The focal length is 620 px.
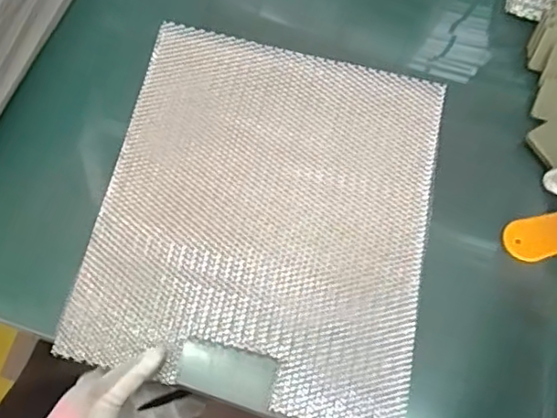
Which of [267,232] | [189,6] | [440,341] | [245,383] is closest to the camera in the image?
[245,383]

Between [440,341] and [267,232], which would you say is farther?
[440,341]

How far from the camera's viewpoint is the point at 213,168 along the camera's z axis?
21.62 inches

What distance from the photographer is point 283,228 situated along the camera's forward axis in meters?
0.540

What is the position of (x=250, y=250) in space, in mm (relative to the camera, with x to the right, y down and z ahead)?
(-25, 36, 526)

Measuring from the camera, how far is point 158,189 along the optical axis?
1.731 feet

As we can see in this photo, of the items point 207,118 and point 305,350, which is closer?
point 305,350

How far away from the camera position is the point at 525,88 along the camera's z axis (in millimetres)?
664

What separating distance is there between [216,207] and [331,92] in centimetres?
16.0

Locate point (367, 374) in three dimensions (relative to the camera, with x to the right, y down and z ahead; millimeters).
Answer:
(69, 131, 492)

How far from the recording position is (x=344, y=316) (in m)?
0.511

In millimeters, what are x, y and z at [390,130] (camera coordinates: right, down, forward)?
(100, -71, 595)

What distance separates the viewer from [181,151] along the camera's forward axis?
0.547 metres

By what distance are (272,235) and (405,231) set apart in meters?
0.116

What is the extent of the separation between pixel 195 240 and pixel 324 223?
0.376 feet

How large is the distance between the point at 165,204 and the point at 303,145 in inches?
5.52

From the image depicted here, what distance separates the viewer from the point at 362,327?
509mm

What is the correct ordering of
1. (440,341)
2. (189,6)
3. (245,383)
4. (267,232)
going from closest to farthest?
(245,383) → (267,232) → (440,341) → (189,6)

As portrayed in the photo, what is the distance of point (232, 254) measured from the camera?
0.521 meters

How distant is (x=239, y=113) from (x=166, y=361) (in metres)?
0.237

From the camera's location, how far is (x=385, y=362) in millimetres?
496

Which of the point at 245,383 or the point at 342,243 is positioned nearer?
the point at 245,383

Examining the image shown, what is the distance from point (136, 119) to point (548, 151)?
1.237ft
